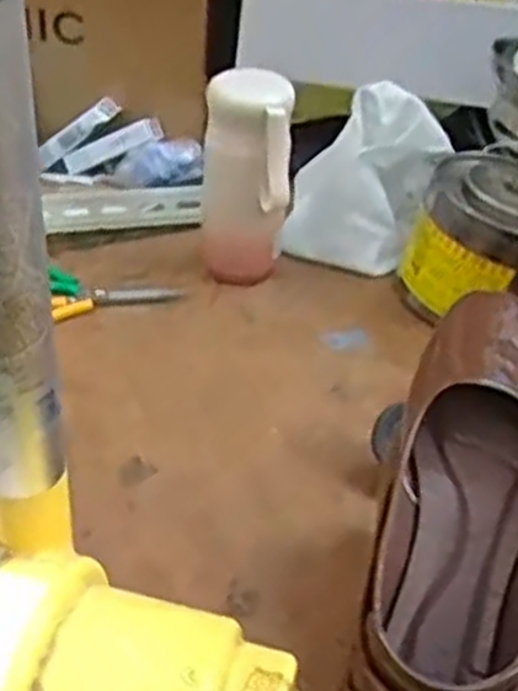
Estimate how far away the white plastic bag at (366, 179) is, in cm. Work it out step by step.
Edges: (406, 91), (321, 265)
Physical size ≈ 17.9 cm
Size in the image = √((406 − 321)² + (265 − 91)²) = 194 px
Focal length ≈ 950 px
Depth = focal length × physical size ÷ size in the image = 950 × 17.9 ÷ 194 = 87.7 cm
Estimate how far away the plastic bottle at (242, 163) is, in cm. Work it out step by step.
Edges: (250, 67), (242, 285)
Physical size ≈ 18.8 cm
Size in the image = √((250 − 242)² + (285 − 67)²) = 218 px
Depth = focal length × physical size ÷ size in the image = 950 × 18.8 ÷ 218 = 81.9 cm
